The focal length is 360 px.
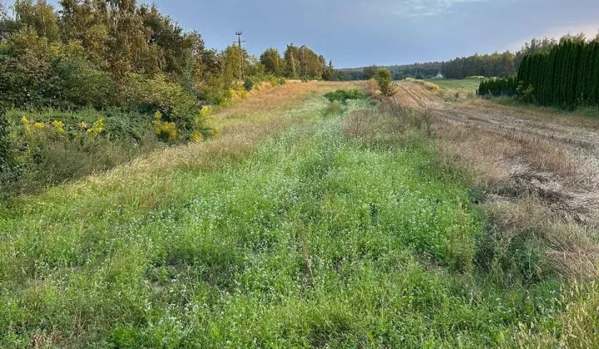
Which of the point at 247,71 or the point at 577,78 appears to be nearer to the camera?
the point at 577,78

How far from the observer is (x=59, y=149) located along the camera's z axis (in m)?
7.28

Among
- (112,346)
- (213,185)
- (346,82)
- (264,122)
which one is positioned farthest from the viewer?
(346,82)

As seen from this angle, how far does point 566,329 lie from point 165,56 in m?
22.0

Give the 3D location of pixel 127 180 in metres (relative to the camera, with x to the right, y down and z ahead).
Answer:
(-3.16, 0.11, 6.65)

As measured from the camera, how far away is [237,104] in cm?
2684

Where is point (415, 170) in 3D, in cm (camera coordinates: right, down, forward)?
(238, -8, 739)

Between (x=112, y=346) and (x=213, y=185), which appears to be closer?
(x=112, y=346)

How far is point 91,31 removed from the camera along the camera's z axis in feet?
50.8

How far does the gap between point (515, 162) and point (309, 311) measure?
703 centimetres

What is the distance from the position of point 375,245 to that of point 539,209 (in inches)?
96.7

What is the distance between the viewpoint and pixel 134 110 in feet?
38.8

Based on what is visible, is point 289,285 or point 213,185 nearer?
point 289,285

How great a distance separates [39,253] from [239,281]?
95.1 inches

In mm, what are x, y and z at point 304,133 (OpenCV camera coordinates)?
(151, -1355, 11875)

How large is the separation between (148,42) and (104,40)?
13.2ft

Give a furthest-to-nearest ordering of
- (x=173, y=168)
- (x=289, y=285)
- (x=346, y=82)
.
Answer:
(x=346, y=82), (x=173, y=168), (x=289, y=285)

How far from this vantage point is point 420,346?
273 cm

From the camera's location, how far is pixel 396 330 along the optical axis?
2.91m

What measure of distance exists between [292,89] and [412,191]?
38.8m

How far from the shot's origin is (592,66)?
1850 centimetres

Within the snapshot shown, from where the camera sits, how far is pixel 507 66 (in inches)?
2778

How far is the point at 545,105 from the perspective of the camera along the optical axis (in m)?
21.9
